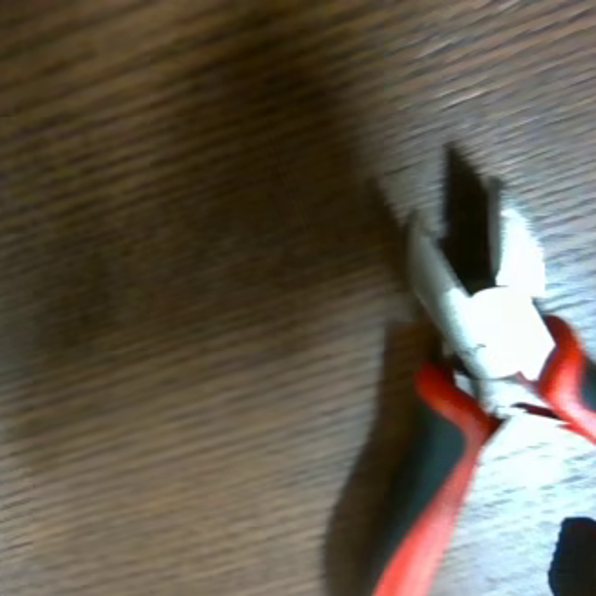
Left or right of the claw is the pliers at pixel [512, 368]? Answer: right
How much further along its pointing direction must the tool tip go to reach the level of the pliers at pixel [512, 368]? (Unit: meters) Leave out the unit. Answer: 0.008
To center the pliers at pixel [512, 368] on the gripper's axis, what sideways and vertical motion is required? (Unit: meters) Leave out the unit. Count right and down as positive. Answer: (0.038, -0.028)
